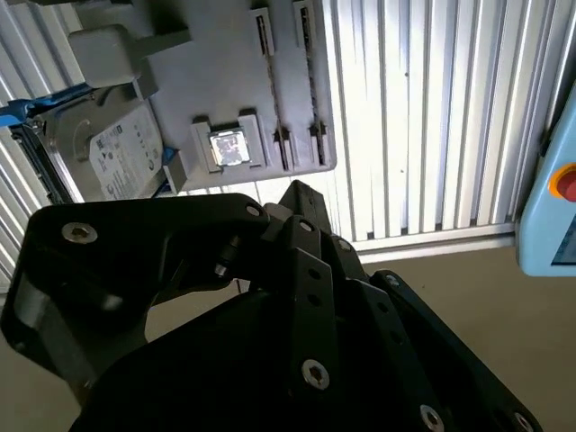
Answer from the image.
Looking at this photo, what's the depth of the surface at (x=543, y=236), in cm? Around 37.7 cm.
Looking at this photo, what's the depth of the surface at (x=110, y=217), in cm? Around 8.2 cm.
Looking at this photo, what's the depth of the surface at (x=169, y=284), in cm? Around 9.1 cm.
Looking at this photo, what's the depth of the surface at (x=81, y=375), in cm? Around 6.6 cm.
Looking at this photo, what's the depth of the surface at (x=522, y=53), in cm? Around 31.7 cm.
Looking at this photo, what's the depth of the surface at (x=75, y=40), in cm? Around 18.8 cm.
